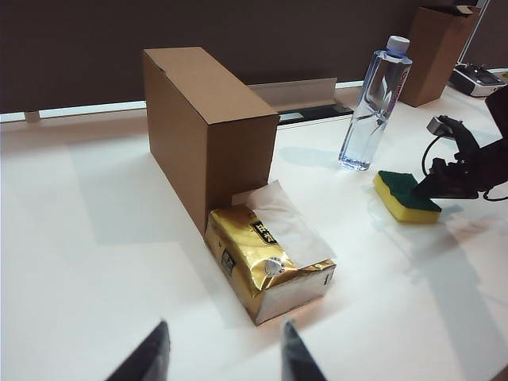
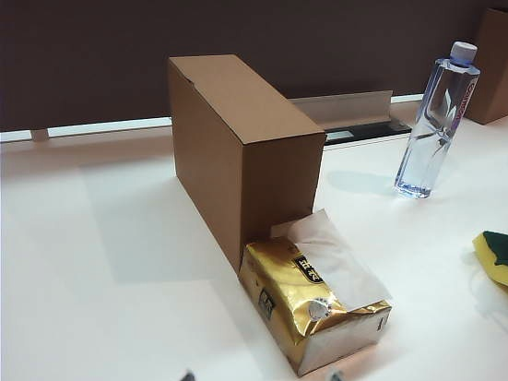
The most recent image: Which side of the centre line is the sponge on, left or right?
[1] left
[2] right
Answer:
2
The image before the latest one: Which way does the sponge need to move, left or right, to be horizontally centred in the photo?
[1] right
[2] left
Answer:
2
